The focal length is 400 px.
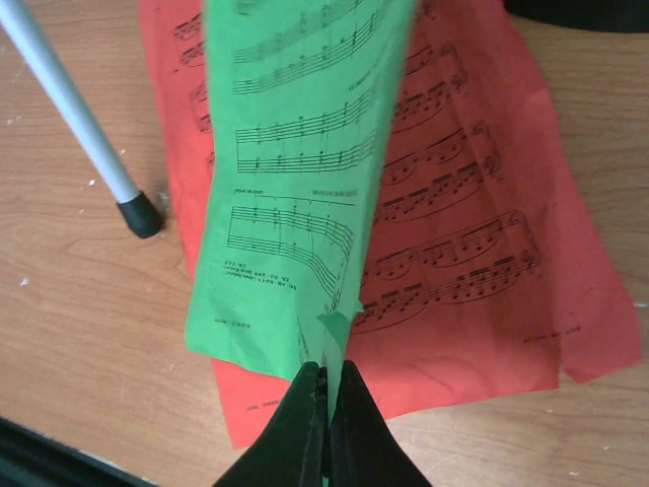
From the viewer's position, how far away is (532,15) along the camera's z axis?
187 mm

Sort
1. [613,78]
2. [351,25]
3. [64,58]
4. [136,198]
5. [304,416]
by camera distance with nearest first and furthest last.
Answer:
[304,416] → [613,78] → [351,25] → [136,198] → [64,58]

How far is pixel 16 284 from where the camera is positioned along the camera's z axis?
28.9 centimetres

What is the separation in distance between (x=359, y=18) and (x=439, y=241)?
0.401 feet

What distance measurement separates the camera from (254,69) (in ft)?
0.750

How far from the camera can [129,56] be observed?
27.2cm

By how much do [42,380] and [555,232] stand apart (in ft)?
1.080

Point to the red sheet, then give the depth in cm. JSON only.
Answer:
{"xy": [477, 253], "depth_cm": 18.5}

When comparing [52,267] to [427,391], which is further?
[52,267]

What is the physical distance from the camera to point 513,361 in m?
0.175

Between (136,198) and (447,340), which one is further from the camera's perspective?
(136,198)

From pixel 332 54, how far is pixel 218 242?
0.120 meters

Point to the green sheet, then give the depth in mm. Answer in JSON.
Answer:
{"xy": [295, 203], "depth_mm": 209}

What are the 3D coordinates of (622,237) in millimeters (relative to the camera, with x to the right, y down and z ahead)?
(128, -2, 168)

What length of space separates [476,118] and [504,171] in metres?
0.030

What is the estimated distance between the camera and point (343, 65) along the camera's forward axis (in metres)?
0.204

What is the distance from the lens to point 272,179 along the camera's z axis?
217 mm

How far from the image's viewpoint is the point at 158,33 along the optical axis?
26.2 centimetres

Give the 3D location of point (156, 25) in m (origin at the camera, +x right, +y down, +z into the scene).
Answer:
(-0.112, -0.144, 0.263)
